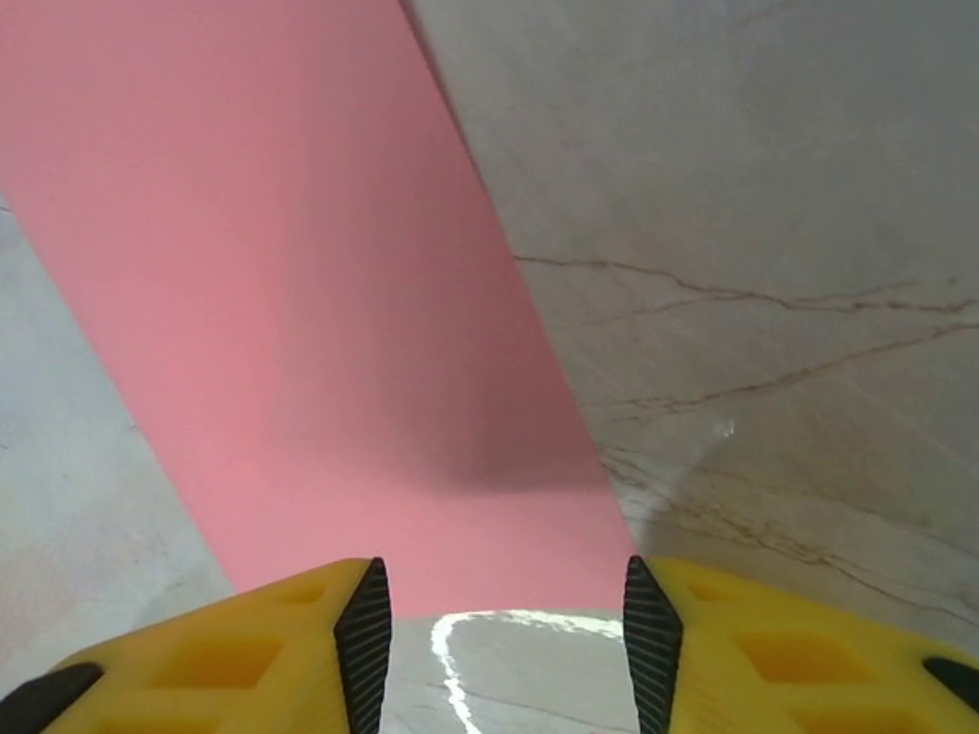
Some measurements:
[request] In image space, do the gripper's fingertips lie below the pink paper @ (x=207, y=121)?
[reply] yes
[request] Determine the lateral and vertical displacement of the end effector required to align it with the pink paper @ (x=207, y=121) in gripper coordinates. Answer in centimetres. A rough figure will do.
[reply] left: 4; up: 6
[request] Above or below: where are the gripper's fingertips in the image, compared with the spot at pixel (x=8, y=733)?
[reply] above
